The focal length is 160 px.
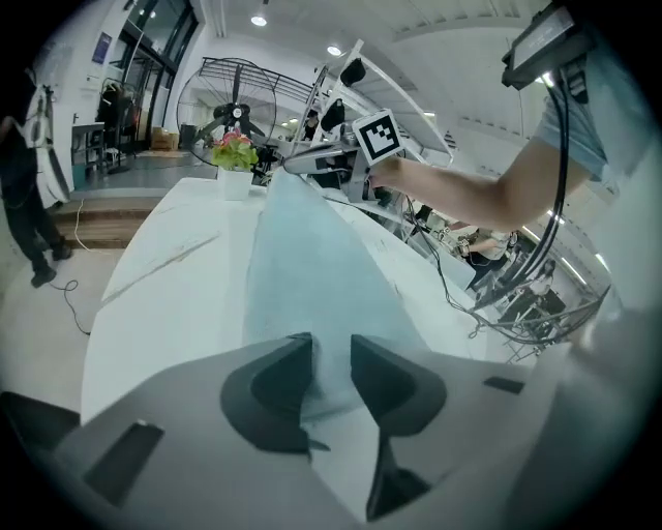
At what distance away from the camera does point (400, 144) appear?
0.19 meters

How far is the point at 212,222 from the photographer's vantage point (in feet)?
0.71

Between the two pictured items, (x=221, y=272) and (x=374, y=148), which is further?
(x=374, y=148)

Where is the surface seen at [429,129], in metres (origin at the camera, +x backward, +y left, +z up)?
(-1.332, -1.182, 1.567)

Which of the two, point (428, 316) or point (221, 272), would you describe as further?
point (428, 316)

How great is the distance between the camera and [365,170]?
220 millimetres

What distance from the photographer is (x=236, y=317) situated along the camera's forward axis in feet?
0.40

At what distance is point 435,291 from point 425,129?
2192mm

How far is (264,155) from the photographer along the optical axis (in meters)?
2.00

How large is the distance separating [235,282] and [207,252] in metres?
0.06

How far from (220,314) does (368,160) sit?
0.27 meters

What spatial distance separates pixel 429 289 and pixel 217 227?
1.433 feet

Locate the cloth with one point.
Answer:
(301, 249)

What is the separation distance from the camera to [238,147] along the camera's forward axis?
249 mm

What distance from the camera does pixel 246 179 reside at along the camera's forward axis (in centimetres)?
29.6

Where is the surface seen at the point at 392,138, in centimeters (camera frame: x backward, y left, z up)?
(-18.7, -9.2, 18.3)

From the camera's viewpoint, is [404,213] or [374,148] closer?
[374,148]

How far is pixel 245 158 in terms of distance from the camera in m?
0.26
